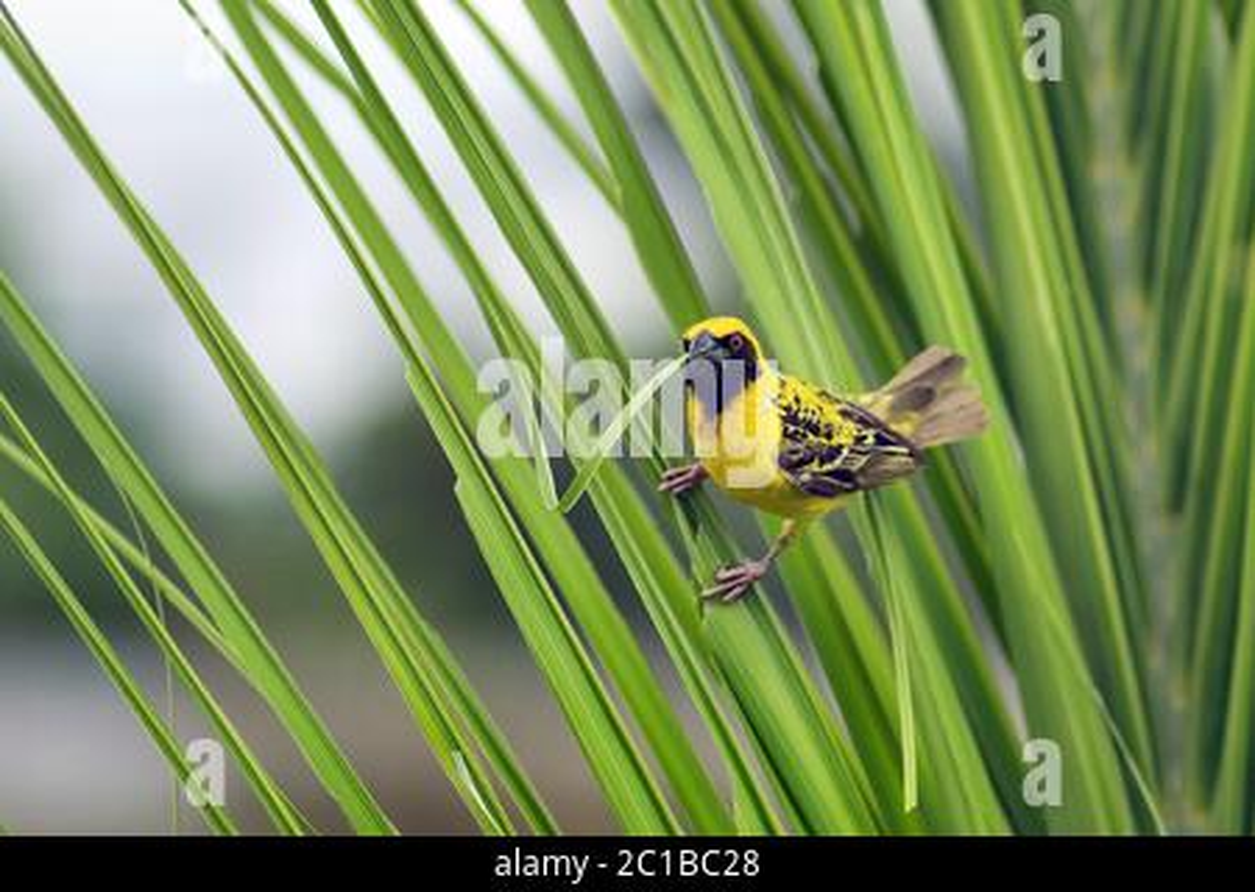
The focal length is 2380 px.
In camera coordinates, the weaver bird at (807, 433) has a depth of 92.1 cm.
